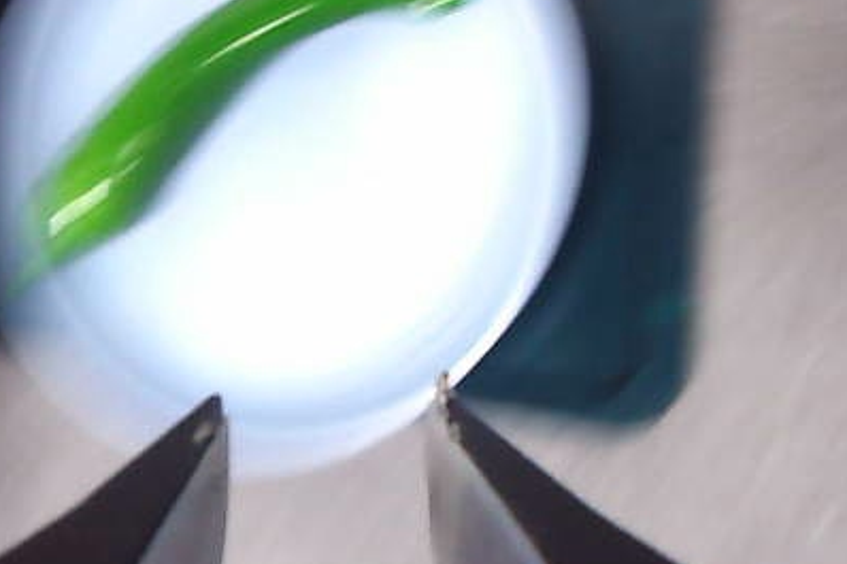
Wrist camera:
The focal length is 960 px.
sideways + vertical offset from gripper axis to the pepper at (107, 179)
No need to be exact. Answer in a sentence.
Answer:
To line the gripper up with the pepper at (107, 179) in its own frame, it should move 3 in left and 1 in down.
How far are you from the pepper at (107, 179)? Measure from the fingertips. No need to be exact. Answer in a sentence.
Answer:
From the fingertips, the distance to the pepper at (107, 179) comes to 8 in.
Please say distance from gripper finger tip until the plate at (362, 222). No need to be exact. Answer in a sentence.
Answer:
The plate is located 7 in from the end effector's fingertips.
